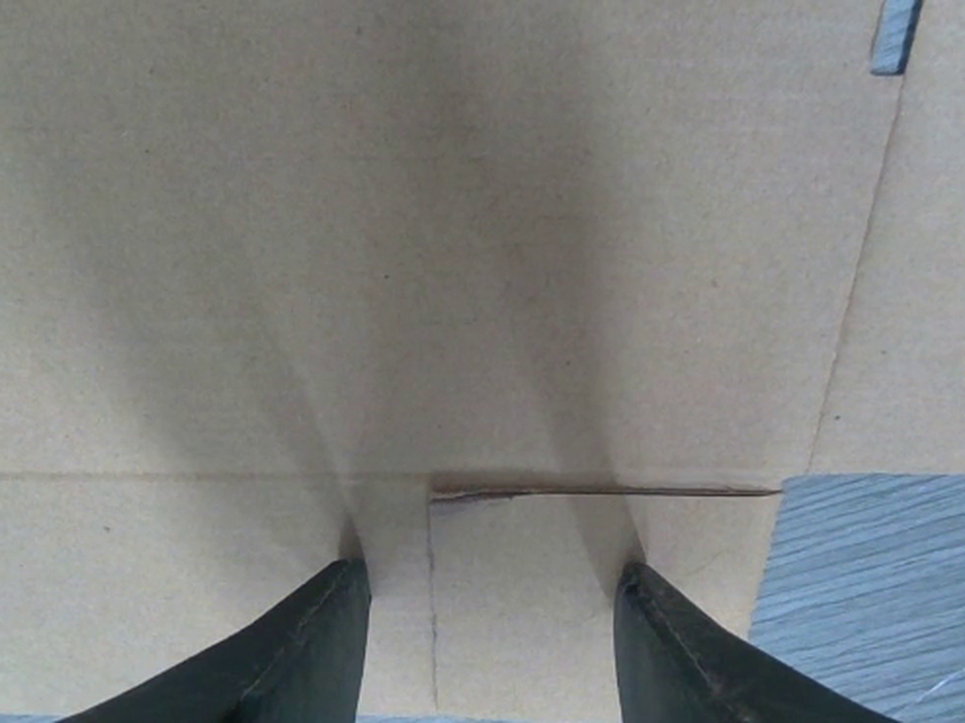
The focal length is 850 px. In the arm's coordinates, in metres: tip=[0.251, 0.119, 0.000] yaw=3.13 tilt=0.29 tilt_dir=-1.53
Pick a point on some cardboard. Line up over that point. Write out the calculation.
Cardboard: pixel (190, 274)
Going straight down, the gripper lands at: (482, 582)
Offset right in the image ≈ -0.039 m
Offset up in the image ≈ 0.058 m
Image right, in the arm's axes = (cos(yaw), sin(yaw)) = (cos(3.13), sin(3.13)) = (-1.000, 0.012)
Image up, in the arm's axes = (-sin(yaw), cos(yaw)) = (-0.012, -1.000)
Move = offset right * image right + offset up * image up = -0.039 * (-1.000, 0.012) + 0.058 * (-0.012, -1.000) = (0.038, -0.058) m
Target = tip + move = (0.251, 0.119) + (0.038, -0.058) = (0.289, 0.061) m
Distance to move = sqrt(0.038^2 + (-0.058)^2) = 0.069 m
Lined up already (within 0.02 m)? 0.069 >= 0.02, so no
